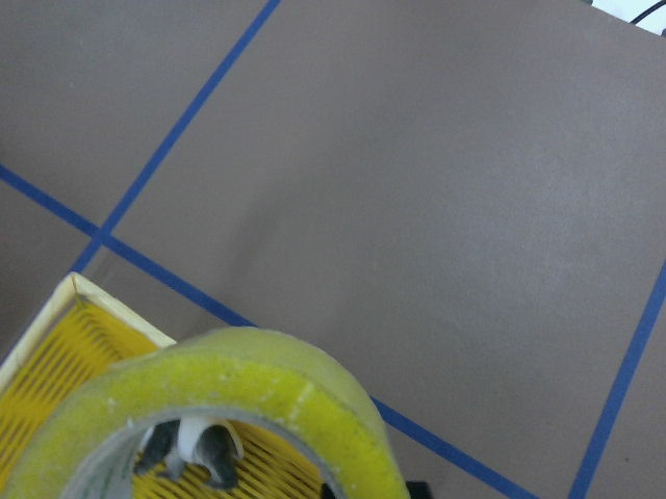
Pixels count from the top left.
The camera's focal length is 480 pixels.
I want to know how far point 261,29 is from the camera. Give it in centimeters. 44.4
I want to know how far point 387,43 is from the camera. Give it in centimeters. 43.4
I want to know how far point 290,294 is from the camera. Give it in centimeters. 36.9
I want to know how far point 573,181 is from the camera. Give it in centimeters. 38.8
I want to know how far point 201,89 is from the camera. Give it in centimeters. 42.7
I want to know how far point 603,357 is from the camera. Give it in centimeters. 34.7
